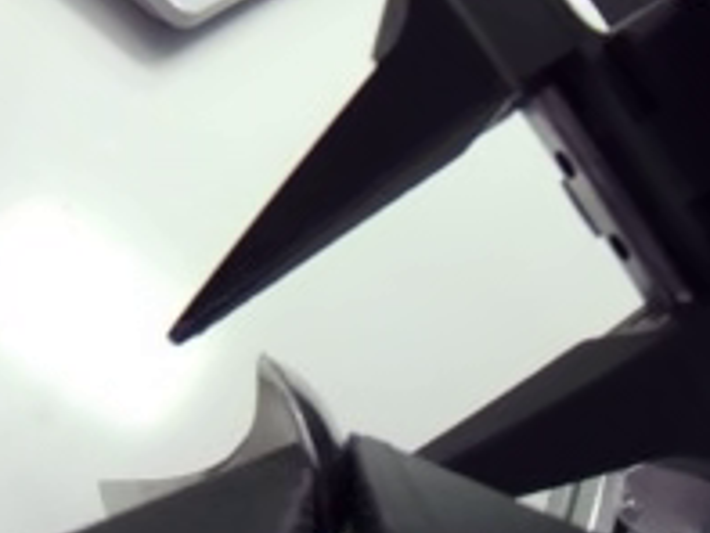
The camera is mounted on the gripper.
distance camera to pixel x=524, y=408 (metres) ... 0.14
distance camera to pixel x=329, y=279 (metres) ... 0.40
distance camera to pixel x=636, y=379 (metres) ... 0.13
